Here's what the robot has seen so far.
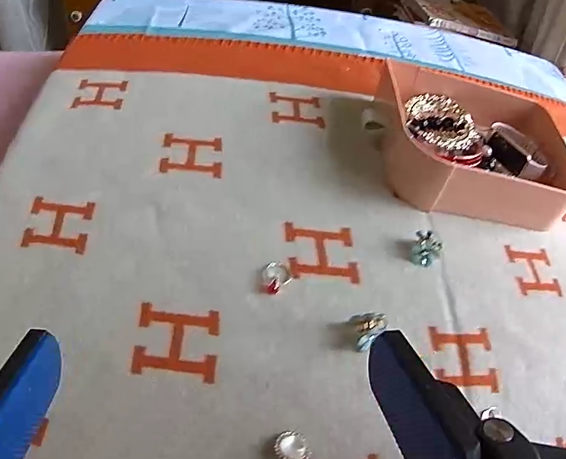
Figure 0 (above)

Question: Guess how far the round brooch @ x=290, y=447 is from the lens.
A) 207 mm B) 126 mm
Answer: A)

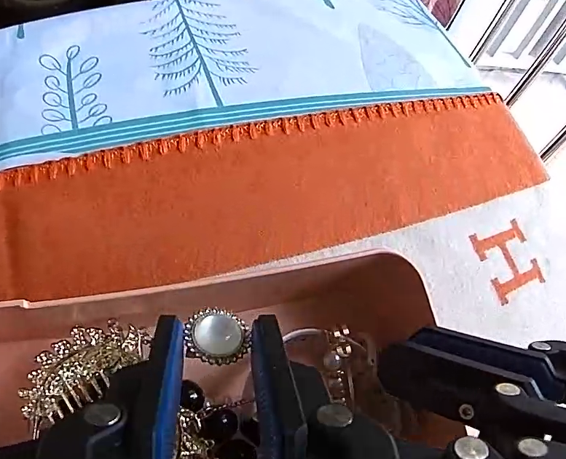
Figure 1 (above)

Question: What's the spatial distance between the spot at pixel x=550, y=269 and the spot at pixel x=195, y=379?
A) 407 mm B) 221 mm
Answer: B)

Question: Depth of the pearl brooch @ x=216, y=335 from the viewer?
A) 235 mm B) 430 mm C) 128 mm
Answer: C)

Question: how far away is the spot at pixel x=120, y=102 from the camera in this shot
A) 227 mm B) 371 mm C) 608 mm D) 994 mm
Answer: A)

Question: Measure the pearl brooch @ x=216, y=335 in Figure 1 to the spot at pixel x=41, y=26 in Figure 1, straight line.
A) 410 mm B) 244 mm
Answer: B)

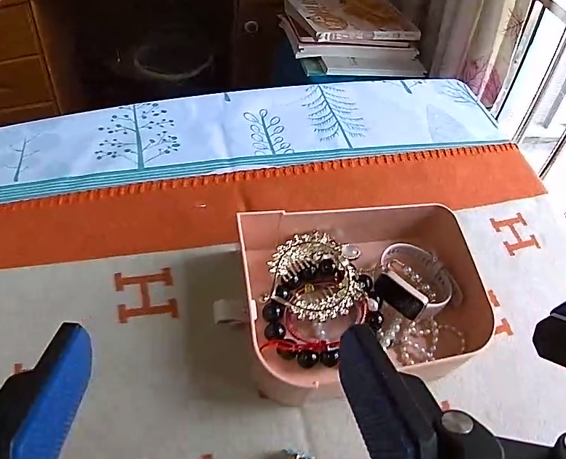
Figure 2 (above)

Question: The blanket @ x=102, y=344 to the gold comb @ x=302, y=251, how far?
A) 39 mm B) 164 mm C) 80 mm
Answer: B)

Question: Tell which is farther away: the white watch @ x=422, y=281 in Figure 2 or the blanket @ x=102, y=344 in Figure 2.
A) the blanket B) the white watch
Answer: B)

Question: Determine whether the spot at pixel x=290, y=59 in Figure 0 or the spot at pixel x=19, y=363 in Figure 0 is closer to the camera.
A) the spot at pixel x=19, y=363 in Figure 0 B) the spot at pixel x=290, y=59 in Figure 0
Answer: A)

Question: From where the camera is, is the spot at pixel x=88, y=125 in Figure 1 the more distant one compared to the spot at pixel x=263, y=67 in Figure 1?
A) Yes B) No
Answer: B)

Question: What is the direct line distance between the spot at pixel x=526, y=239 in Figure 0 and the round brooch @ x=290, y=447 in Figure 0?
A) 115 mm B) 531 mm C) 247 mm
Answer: C)

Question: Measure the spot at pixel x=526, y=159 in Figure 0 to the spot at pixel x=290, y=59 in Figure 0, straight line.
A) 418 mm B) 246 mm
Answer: B)

